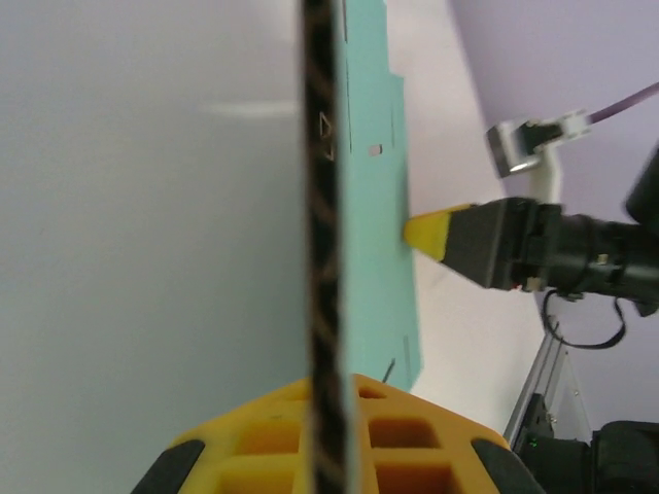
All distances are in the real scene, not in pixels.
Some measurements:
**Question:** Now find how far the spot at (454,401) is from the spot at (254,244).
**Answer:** 25.8 cm.

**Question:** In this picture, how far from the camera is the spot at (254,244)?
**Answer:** 24.2 cm.

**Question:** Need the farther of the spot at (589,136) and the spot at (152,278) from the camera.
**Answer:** The spot at (589,136).

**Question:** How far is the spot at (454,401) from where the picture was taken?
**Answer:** 37.8 cm.

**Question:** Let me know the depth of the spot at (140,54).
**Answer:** 20.9 cm.

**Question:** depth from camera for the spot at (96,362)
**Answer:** 16.7 cm.

